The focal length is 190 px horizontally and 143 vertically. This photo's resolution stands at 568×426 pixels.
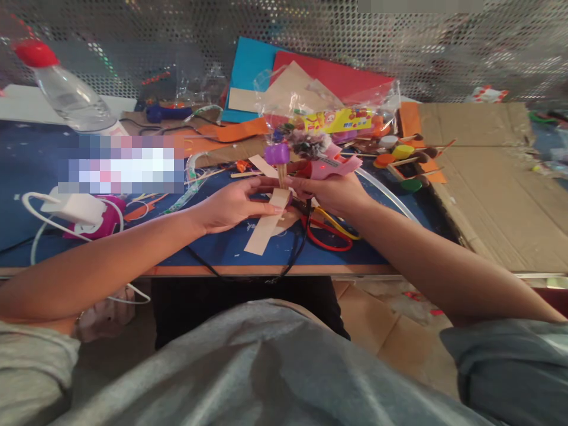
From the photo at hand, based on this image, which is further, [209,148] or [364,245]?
[209,148]

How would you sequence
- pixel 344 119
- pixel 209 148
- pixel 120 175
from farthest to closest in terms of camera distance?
pixel 344 119
pixel 209 148
pixel 120 175

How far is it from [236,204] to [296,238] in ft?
0.48

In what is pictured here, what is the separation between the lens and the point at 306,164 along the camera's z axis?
284mm

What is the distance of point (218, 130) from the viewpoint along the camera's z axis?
38.9cm

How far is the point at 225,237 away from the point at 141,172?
226 millimetres

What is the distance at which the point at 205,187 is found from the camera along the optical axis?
350 mm

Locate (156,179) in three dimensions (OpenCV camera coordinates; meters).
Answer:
(-0.243, -0.086, 0.319)

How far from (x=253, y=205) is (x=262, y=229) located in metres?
0.05

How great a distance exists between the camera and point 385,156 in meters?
0.44

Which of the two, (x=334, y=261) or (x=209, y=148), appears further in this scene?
(x=209, y=148)

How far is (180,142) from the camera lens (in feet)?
1.13

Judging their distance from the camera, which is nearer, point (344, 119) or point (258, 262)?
point (258, 262)

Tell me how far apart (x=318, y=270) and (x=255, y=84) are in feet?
1.52

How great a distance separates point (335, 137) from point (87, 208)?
0.50 meters

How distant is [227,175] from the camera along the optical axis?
0.37 metres

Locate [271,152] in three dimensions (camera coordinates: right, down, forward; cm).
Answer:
(-1.7, -10.0, 23.7)

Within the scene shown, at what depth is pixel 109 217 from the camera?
0.806 feet

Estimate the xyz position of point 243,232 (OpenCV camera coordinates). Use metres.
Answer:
(-0.067, 0.044, 0.304)

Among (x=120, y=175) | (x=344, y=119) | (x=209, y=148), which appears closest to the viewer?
(x=120, y=175)

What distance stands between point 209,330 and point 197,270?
153mm

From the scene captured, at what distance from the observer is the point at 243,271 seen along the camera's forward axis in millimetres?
278

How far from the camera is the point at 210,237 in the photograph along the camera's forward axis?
287mm
